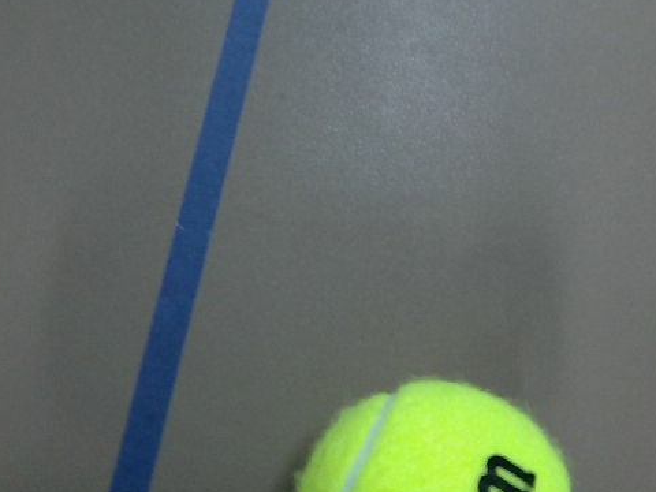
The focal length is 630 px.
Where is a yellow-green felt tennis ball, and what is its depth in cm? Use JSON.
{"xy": [433, 454], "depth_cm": 13.6}
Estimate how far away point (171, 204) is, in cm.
18.1
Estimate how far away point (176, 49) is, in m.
0.19
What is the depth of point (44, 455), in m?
0.17
